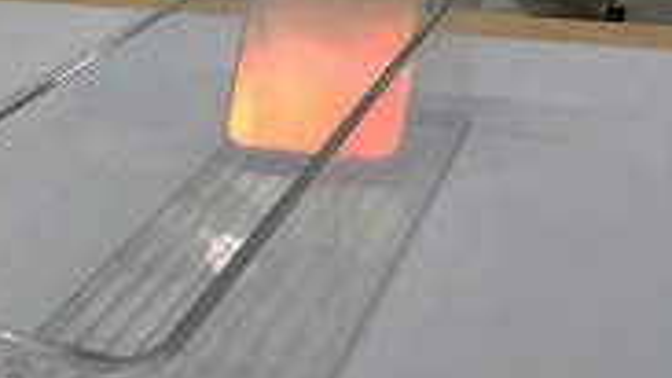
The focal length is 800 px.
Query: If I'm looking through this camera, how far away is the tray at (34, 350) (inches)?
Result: 5.0 in
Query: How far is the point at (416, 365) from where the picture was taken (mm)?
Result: 227 mm
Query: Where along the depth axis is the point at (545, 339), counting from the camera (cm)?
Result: 23.5 cm
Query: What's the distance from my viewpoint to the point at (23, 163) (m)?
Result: 0.222 m
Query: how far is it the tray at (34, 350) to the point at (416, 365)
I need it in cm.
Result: 12.5 cm
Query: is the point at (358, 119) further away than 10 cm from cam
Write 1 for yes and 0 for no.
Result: 1
